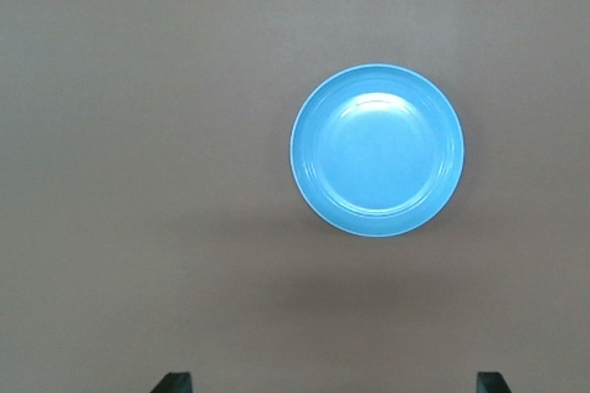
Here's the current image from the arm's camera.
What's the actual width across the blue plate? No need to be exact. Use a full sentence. The true width of the blue plate is 20 cm.
